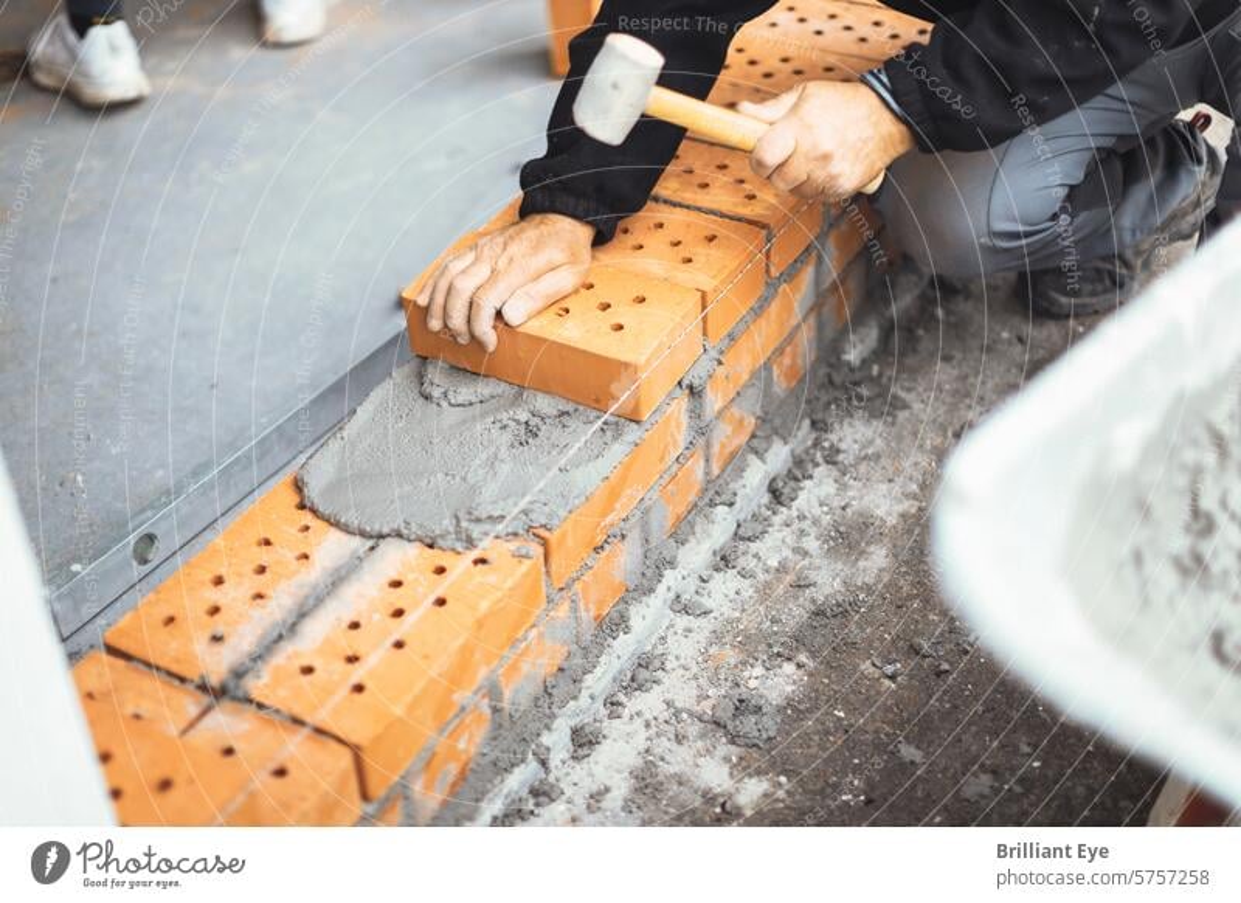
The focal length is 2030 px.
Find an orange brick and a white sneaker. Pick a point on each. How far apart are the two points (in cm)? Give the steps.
Orange brick: at (402, 649), depth ≈ 160.6 cm
White sneaker: at (89, 62), depth ≈ 269.7 cm
Gap in the image plane ≈ 85.9 cm
Depth gap = 269.7 − 160.6 = 109.1 cm
Distance = √(gap in the image plane² + depth gap²) = √(85.9² + 109.1²) = 138.9 cm
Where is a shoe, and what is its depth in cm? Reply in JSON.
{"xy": [1133, 259], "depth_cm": 223.7}
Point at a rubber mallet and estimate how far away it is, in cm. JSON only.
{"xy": [641, 93], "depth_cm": 168.7}
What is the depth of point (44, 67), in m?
2.788
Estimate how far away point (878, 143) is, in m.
1.829
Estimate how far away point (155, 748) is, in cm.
155.0
